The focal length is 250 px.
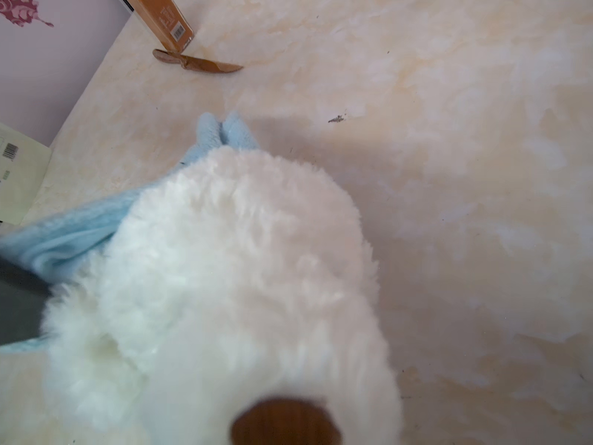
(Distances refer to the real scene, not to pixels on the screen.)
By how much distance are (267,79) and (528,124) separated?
0.767ft

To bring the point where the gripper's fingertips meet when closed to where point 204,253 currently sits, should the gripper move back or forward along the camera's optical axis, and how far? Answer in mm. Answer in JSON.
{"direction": "back", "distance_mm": 26}

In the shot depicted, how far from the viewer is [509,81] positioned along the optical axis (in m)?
0.192

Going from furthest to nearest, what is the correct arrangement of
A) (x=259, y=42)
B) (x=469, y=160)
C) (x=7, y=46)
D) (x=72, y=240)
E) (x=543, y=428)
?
(x=7, y=46)
(x=259, y=42)
(x=469, y=160)
(x=543, y=428)
(x=72, y=240)

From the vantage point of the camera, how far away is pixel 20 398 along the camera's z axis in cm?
24.5

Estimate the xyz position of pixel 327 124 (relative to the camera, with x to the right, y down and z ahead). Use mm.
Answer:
(27, -86, 232)

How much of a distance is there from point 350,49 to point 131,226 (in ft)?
0.868

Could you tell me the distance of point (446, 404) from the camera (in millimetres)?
147

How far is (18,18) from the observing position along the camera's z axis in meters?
0.393

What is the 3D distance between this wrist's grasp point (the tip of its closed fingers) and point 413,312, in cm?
10.6

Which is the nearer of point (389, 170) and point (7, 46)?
point (389, 170)

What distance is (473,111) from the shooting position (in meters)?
0.194

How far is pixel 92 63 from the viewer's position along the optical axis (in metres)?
0.496

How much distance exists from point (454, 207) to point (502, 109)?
0.077m

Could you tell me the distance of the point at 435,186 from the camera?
0.184 m

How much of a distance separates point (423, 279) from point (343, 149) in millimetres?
112

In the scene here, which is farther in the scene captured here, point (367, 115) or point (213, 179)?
point (367, 115)

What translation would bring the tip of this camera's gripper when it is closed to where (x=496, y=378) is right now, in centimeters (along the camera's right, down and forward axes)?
(11.3, 3.0, 4.8)

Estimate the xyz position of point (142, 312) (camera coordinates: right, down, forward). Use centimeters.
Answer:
(-4.6, 2.5, 7.1)

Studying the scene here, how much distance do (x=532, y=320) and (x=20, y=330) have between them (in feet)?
0.744

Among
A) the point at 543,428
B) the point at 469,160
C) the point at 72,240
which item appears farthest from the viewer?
the point at 469,160

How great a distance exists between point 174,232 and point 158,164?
27.0 cm

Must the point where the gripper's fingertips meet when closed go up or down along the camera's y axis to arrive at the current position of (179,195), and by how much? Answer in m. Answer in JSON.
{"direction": "up", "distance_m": 0.055}

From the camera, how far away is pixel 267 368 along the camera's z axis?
0.058 meters

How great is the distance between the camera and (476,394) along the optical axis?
14.5 cm

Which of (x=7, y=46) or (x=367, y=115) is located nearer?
(x=367, y=115)

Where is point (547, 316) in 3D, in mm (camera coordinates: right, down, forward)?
(131, 46, 146)
